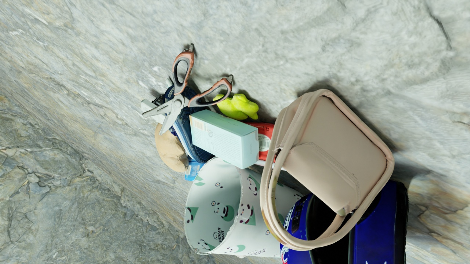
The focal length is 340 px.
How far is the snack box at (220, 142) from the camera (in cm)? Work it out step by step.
Endpoints: (190, 125), (259, 151)
True size ≈ 15.7 cm
Apparent size = √((259 − 190)² + (151 − 125)²) = 74 px
Depth = focal length × true size ÷ apparent size = 340 × 15.7 ÷ 74 = 72.1 cm
